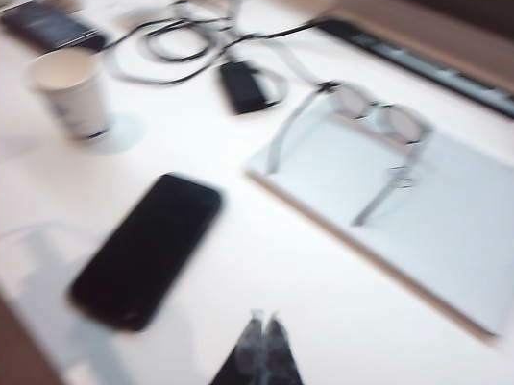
From end to end, how long is the black phone seen at <120, 288> in meters? Just the number.
0.160
Camera-to-black phone seen at <120, 288> range in meters? Just the number.
0.391
